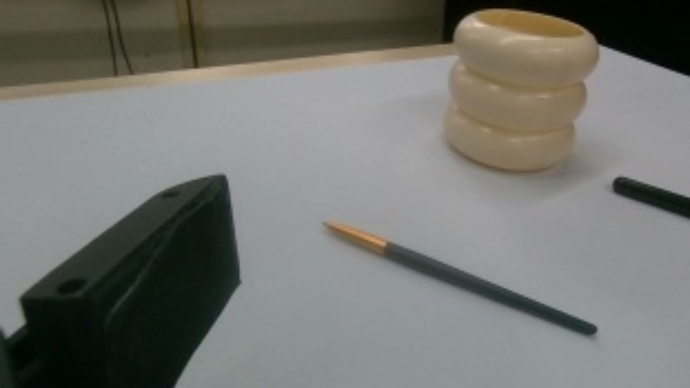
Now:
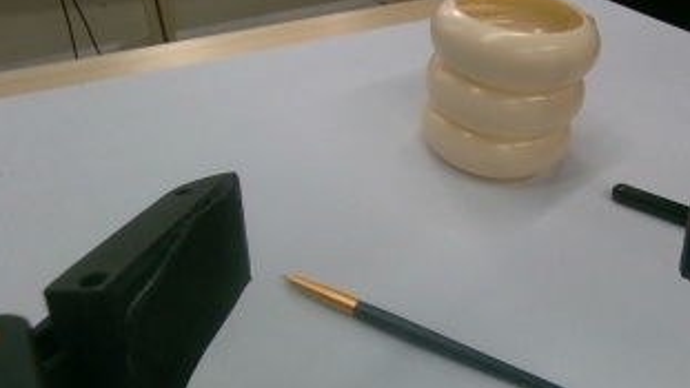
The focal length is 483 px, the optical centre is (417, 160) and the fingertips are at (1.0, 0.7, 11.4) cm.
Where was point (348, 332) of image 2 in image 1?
[377, 269]
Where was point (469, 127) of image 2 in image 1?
[487, 122]
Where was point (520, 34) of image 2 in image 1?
[531, 38]
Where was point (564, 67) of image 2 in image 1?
[568, 67]
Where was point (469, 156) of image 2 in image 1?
[486, 149]
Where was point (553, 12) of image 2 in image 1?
[559, 27]
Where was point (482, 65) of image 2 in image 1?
[499, 64]
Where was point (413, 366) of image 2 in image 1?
[436, 294]
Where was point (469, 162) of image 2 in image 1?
[486, 155]
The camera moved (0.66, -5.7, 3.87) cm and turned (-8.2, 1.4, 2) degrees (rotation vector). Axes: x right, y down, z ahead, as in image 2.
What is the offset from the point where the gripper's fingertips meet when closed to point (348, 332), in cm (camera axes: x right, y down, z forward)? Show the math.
Same point in image 1: (377, 269)
Lens distortion: small
Without the rotation = (377, 269) rotated by (8.2, -1.4, -2) degrees = (369, 200)
Disparity in y = 200 - 332 = -132 px
Pixels from centre = 200 - 160 = 40 px
Depth = (focal length * move down - pixels from centre * move ahead) / disparity = (483 * (-5.7) - 40 * 3.87) / (-132) = (-2753.1 - 154.8) / (-132) = -2907.9 / (-132) = 22.0 cm
Right of the camera = (x - centre x) * depth / focal length = (348 - 417) * 22.0 / 483 = -3.1 cm
Down from the camera = (y - centre y) * depth / focal length = (332 - 160) * 22.0 / 483 = 7.8 cm
Offset = (right, down, depth) - fingertips = (-3.1, 7.8, 22.0) - (1.0, 0.7, 11.4) = (-4.1, 7.1, 10.6) cm
Would closing now pinch that exact spot? no
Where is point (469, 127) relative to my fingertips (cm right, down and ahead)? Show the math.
Same point in image 1: (487, 122)
Lens distortion: small
Without the rotation = (487, 122) rotated by (8.2, -1.4, -2) degrees = (474, 49)
Disparity in y = 49 - 127 = -78 px
Pixels from centre = 49 - 160 = -111 px
Depth = (focal length * move down - pixels from centre * move ahead) / disparity = (483 * (-5.7) - (-111) * 3.87) / (-78) = (-2753.1 - (-429.57)) / (-78) = -2323.53 / (-78) = 29.8 cm
Right of the camera = (x - centre x) * depth / focal length = (469 - 417) * 29.8 / 483 = 3.2 cm
Down from the camera = (y - centre y) * depth / focal length = (127 - 160) * 29.8 / 483 = -2.0 cm
Offset = (right, down, depth) - fingertips = (3.2, -2.0, 29.8) - (1.0, 0.7, 11.4) = (2.2, -2.7, 18.4) cm
Would closing now pinch that exact spot? no
